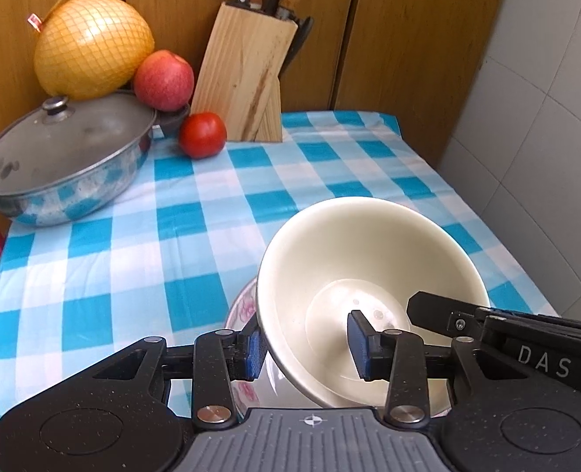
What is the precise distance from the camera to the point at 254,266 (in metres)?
0.328

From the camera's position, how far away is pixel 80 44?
10.59 inches

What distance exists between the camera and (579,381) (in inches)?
2.28

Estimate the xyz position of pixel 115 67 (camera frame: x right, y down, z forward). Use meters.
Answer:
(-0.219, -0.206, 0.322)

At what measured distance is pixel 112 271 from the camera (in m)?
0.299

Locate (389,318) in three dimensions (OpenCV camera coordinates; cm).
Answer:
(5.3, 4.5, 16.8)

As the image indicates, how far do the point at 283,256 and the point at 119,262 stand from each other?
9.59 inches

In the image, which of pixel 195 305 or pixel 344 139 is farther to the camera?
pixel 344 139

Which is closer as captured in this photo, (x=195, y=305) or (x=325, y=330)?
(x=325, y=330)

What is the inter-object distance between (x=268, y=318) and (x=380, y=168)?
16.95 inches

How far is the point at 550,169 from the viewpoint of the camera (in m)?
0.509

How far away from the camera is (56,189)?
0.887 feet

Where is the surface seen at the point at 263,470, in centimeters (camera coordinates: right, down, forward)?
(-0.5, 4.0, 4.5)

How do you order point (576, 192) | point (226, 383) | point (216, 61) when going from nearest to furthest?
point (226, 383), point (216, 61), point (576, 192)

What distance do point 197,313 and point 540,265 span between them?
69.4 cm

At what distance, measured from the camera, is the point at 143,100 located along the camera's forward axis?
0.366 m

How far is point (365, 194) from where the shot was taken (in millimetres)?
436

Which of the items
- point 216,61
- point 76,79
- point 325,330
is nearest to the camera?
point 325,330

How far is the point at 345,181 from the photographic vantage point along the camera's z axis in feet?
1.497

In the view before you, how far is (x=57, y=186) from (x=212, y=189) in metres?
0.197

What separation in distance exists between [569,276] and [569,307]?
68 mm

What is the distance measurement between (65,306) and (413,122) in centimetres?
75.1

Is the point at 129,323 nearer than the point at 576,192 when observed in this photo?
Yes
